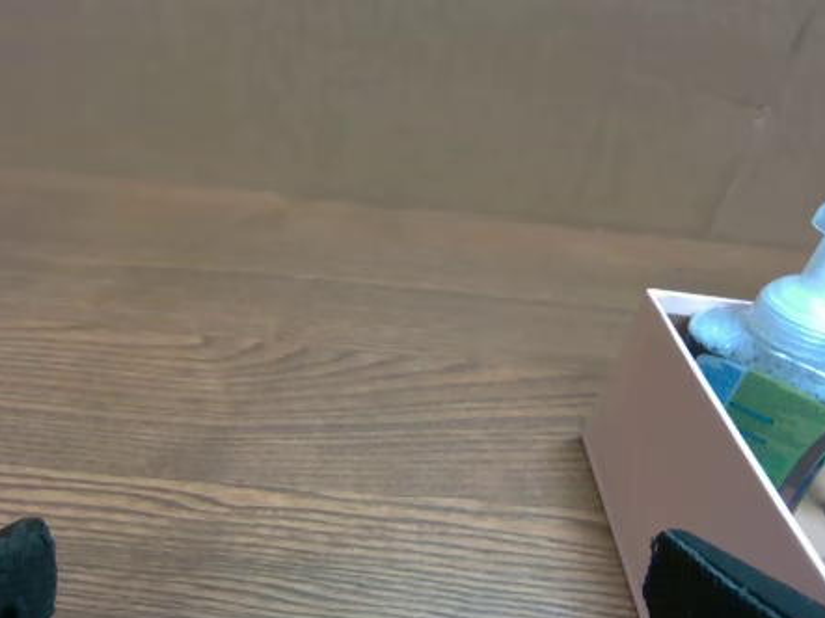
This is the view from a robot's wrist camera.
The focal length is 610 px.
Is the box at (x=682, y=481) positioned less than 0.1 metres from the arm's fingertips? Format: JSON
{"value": false}
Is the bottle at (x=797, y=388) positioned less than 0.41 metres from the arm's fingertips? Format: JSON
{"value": true}
